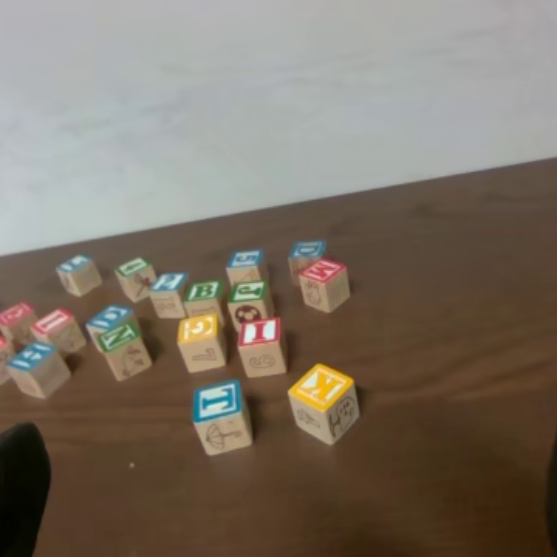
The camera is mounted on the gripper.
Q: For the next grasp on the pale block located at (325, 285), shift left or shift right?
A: Right.
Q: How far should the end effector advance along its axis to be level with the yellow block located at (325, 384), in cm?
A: Roughly 18 centimetres.
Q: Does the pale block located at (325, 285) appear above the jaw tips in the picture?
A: Yes.
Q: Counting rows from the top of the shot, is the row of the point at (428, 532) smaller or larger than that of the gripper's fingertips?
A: The row number is larger for the point at (428, 532).
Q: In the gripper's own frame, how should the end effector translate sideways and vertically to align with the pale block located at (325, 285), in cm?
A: Aligning the claw with the pale block located at (325, 285) in the tool frame takes 3 centimetres to the right and 10 centimetres down.
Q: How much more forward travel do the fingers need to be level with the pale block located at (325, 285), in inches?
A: About 11 inches.
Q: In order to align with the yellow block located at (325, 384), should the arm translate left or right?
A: It's right for the yellow block located at (325, 384).
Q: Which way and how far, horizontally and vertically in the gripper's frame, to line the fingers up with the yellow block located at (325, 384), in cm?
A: You'd move 2 centimetres to the right and 11 centimetres down.
